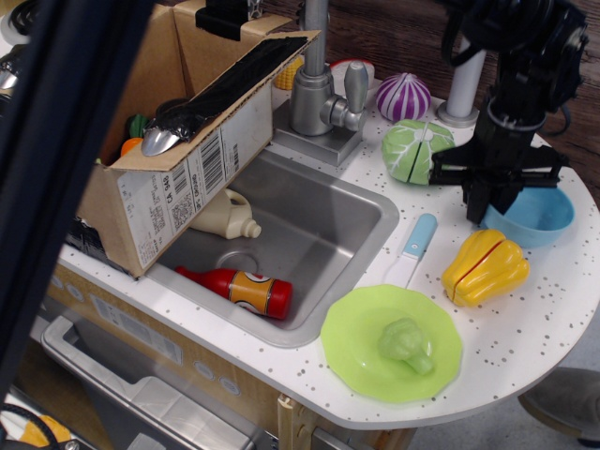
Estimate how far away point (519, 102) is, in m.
0.39
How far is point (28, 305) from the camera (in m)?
0.17
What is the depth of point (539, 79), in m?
0.38
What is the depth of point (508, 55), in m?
0.39
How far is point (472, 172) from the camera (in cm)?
44.8
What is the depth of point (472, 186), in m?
0.45
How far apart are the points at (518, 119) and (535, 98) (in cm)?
2.1
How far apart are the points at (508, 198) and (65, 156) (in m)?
0.38
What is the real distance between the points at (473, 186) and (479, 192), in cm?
0.9
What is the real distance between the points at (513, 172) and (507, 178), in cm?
0.7
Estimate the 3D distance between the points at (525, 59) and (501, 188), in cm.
10.5
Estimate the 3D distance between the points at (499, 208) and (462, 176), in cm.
4.4
